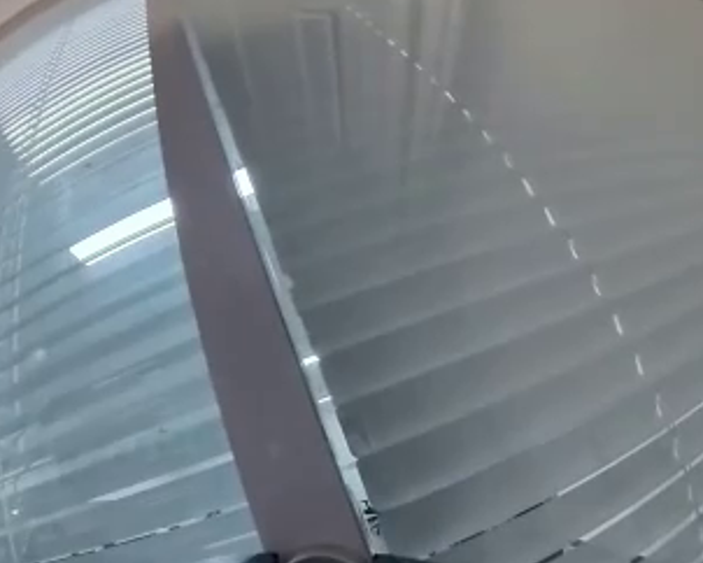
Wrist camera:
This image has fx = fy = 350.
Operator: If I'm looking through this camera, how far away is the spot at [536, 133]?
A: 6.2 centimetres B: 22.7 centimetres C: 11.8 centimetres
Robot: B: 22.7 centimetres
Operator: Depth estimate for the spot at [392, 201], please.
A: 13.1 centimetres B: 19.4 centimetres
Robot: B: 19.4 centimetres
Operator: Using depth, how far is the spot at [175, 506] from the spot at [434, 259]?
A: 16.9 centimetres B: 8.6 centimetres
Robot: A: 16.9 centimetres
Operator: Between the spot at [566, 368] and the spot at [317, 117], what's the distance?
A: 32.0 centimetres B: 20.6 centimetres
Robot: B: 20.6 centimetres
